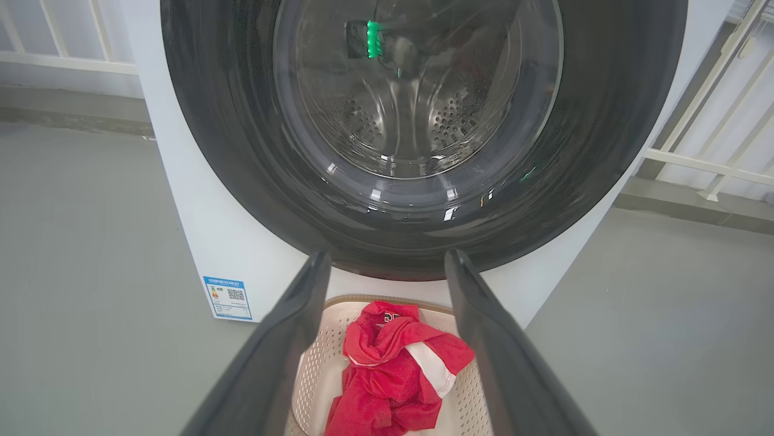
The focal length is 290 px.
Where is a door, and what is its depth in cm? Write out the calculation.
Position in the image: (242, 151)
Opposite edges: (196, 140), (644, 140)
Size in pixels = 644 - 196 = 448 px
True size: about 47.6 cm
Distance = focal length * true size / size in pixels = 290 * 47.6 / 448 = 30.8 cm
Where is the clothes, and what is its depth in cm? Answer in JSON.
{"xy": [387, 369], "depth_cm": 42.4}
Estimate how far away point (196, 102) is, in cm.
30.0
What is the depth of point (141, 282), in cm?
62.5
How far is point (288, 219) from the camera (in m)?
0.377
